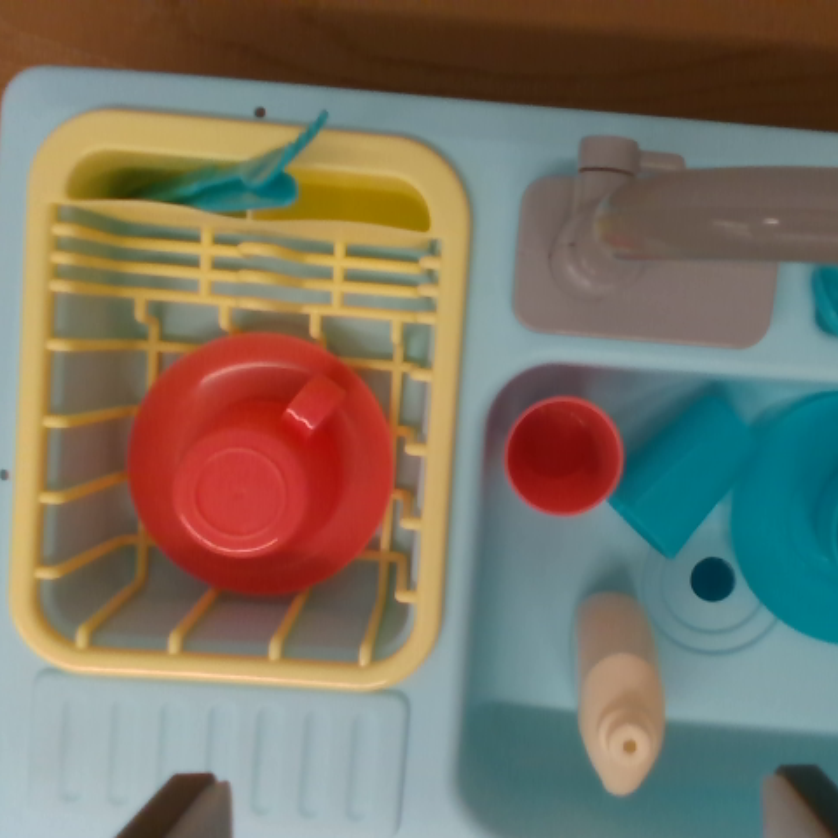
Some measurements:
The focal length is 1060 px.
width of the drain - 1.8 centimeters
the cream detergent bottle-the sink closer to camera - The cream detergent bottle
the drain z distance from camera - 43.3 centimeters
